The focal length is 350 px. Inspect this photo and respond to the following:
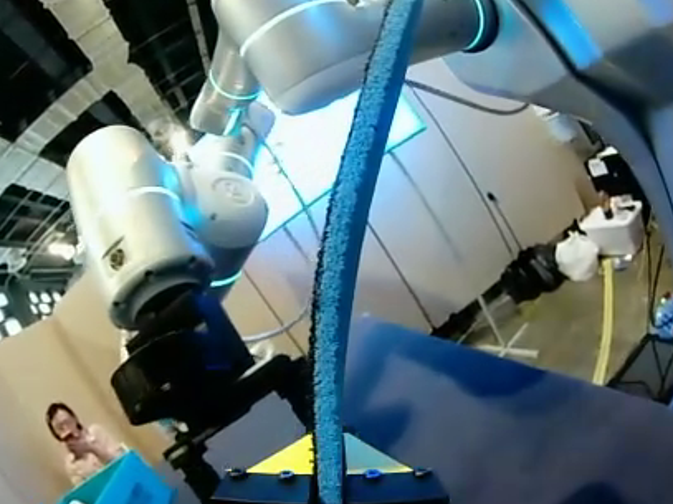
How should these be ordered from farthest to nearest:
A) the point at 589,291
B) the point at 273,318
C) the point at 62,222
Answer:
the point at 62,222 > the point at 273,318 > the point at 589,291

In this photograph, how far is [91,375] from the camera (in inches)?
84.52

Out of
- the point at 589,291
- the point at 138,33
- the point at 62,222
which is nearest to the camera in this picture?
the point at 589,291

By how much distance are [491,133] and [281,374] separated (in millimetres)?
2534

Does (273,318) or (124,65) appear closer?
(273,318)

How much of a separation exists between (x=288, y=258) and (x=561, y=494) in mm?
2066

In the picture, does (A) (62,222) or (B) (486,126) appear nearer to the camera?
(B) (486,126)

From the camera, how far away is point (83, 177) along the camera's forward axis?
9.82 inches

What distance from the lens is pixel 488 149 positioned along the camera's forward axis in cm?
226.4

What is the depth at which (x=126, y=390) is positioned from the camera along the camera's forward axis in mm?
151

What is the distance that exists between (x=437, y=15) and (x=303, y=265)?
192.7 centimetres

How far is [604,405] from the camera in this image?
9.14 inches

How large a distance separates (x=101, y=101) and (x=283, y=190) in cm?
422.5

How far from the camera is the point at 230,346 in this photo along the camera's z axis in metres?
0.22

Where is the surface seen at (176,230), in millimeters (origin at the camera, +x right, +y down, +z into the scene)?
(-119, -19, 243)

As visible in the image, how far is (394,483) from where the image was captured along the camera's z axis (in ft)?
0.23

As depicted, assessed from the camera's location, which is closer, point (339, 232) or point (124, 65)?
point (339, 232)

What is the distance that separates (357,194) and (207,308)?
7.55 inches

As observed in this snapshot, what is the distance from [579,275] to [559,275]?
0.15 meters

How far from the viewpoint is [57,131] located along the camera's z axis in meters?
3.43

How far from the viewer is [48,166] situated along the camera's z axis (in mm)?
3704

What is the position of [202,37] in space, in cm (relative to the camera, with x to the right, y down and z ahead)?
(-185.6, -315.8, 406.8)

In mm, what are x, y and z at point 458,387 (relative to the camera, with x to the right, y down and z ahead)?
(165, 177, 422)
